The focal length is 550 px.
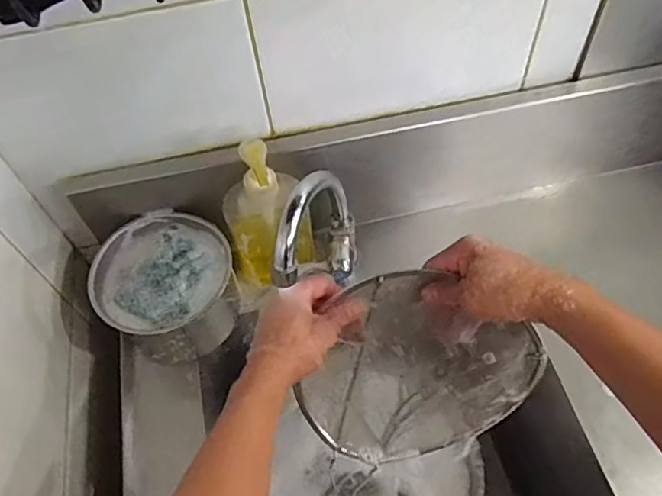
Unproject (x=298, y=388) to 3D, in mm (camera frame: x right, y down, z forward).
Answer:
(-34, 147, 575)

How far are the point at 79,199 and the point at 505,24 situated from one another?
0.514 meters

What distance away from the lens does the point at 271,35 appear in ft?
1.768

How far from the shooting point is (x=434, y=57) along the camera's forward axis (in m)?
0.620

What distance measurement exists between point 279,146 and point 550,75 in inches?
13.10

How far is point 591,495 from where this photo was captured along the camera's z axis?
0.613 m

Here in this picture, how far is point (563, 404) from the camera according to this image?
0.629m

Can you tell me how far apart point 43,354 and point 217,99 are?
1.075ft

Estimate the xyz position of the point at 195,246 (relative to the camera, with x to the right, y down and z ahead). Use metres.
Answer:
(-0.157, -0.002, 0.645)

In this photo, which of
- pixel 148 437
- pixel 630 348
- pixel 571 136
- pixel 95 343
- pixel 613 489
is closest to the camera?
pixel 630 348

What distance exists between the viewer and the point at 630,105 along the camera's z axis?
786 millimetres

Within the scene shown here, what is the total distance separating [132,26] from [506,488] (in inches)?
31.72

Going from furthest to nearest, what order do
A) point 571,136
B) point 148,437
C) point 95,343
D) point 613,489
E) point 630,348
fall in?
point 571,136
point 95,343
point 148,437
point 613,489
point 630,348

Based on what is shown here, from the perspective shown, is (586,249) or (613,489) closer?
(613,489)

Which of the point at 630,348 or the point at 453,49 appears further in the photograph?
the point at 453,49

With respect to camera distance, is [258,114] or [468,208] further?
[468,208]

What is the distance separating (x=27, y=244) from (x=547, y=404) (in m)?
0.622

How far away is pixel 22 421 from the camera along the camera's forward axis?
515 mm

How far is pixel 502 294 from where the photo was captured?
0.443 metres

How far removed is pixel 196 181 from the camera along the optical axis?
0.701 meters

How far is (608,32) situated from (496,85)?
0.446ft

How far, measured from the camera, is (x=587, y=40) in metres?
0.633

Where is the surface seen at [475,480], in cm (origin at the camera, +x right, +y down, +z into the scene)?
(20.1, 32.4, 76.1)
